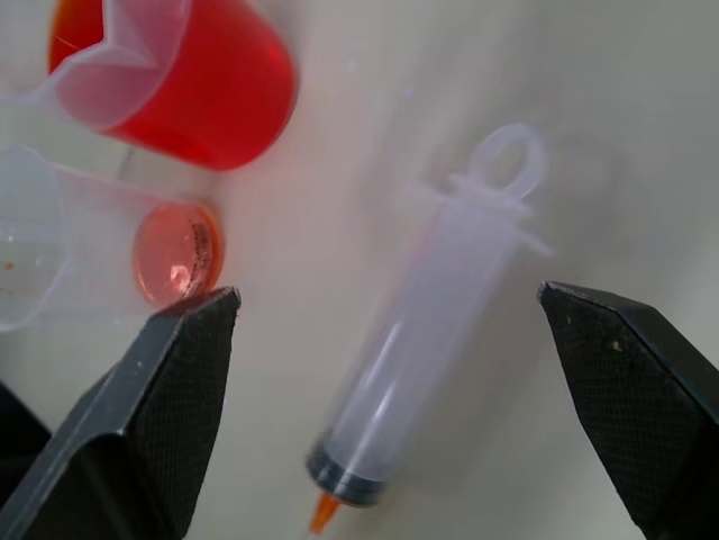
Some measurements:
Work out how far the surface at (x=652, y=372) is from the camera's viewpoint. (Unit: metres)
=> 0.065 metres
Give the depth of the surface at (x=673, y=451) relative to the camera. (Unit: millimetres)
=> 62 millimetres
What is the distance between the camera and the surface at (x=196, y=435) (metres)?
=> 0.072 metres
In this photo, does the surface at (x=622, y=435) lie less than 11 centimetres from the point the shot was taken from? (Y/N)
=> Y
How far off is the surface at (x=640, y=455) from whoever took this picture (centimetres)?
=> 6.9 centimetres
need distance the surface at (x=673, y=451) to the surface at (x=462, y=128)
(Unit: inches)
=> 5.4 inches
